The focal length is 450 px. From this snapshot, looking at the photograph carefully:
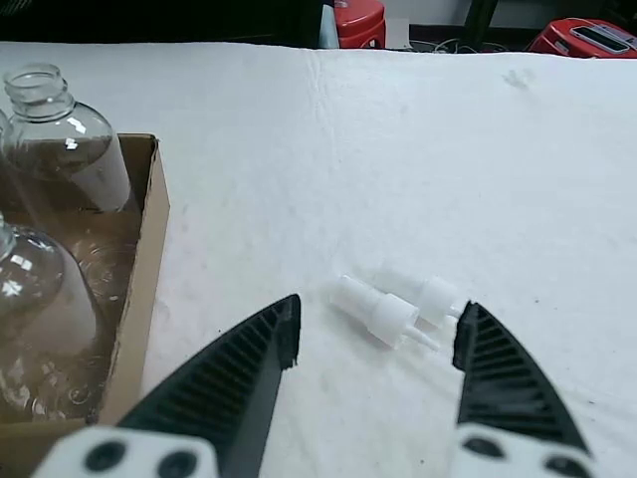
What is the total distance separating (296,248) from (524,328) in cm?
13.8

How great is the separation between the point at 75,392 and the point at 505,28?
1.932 metres

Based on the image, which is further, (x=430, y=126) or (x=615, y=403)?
(x=430, y=126)

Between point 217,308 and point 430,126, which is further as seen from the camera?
point 430,126

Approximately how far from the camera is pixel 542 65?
0.464m

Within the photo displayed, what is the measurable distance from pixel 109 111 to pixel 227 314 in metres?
0.213

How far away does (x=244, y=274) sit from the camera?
0.264 metres

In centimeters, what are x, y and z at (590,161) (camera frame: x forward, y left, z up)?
(36.2, -22.2, 5.8)

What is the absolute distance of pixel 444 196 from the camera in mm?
321

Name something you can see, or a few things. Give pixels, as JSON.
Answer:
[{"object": "box wall", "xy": [139, 259]}]

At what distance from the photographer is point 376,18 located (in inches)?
52.52

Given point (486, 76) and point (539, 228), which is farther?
point (486, 76)

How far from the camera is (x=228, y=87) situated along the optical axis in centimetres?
39.4

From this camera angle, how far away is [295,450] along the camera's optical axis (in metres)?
0.203

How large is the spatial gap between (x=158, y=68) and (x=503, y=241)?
1.060 feet

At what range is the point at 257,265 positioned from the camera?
0.881 feet

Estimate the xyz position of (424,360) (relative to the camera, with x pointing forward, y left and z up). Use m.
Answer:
(0.236, -0.059, -0.066)

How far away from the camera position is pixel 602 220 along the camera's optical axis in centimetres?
31.7
